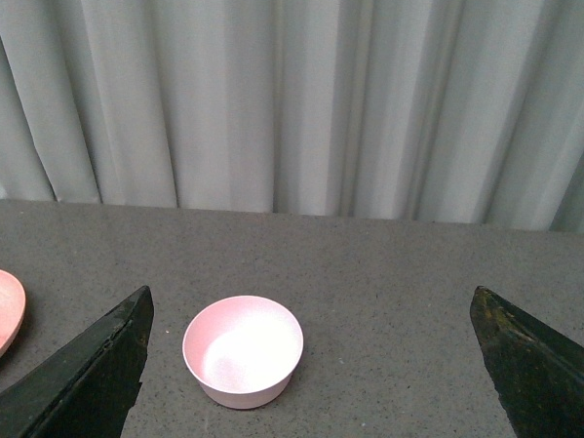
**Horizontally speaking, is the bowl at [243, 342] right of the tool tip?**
no

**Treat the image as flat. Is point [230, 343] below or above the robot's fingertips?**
below

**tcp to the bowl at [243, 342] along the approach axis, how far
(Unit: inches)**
9.0 inches

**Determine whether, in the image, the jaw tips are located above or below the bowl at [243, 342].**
above

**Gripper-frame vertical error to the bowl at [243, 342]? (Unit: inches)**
down: 11.1 inches

